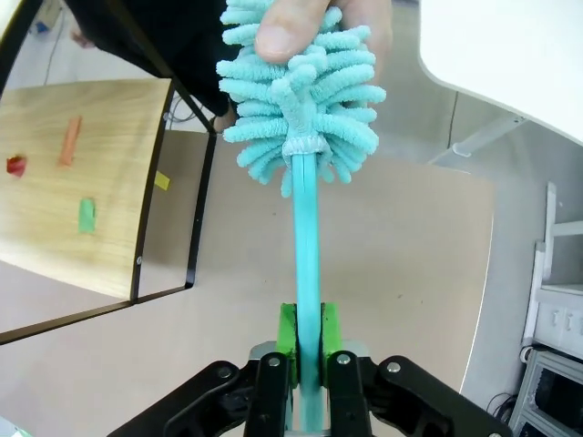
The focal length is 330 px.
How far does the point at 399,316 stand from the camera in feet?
1.304

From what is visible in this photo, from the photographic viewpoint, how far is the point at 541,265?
3.748 feet

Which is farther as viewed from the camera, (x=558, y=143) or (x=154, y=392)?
(x=558, y=143)

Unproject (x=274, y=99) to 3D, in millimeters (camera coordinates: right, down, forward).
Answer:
(-3, -49, 121)

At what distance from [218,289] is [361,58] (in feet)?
1.203

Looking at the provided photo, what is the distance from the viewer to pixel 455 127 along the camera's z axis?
123.2 centimetres

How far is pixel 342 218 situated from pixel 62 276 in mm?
338

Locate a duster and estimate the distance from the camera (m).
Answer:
(300, 101), 0.120 m

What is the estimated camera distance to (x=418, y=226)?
40.3 centimetres

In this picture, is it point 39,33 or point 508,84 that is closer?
point 508,84

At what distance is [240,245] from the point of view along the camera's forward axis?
0.434m

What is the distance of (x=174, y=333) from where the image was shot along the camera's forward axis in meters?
0.438

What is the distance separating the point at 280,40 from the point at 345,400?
12.3cm

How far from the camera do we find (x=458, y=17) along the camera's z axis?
15.70 inches

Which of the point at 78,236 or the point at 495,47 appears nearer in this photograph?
the point at 78,236

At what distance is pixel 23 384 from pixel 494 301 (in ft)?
5.246

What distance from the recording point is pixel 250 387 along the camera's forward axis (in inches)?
3.88

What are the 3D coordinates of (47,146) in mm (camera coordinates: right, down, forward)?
(-268, -94, 308)
